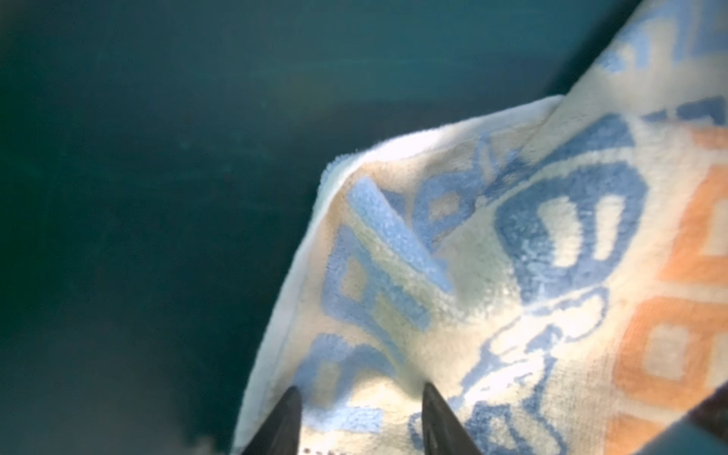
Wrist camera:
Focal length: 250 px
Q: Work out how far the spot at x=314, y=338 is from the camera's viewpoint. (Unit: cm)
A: 9.4 cm
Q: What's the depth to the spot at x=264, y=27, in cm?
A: 8.2 cm
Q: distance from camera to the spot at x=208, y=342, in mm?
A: 85 mm
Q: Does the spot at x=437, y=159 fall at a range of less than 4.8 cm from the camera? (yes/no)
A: no
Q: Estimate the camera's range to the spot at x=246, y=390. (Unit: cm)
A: 9.0 cm
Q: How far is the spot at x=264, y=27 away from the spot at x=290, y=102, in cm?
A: 2.2 cm
